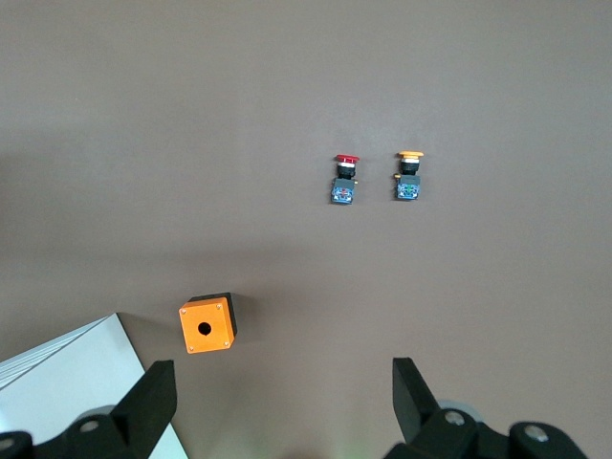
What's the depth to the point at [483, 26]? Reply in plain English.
58.7 centimeters or so.
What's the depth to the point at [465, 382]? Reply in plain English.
66.7 centimeters or so.
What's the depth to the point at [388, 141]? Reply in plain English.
61.3 centimeters or so.
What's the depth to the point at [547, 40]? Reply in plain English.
58.8 centimeters or so.
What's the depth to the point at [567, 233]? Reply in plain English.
62.8 centimeters or so.
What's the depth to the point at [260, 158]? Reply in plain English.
62.1 centimeters or so.
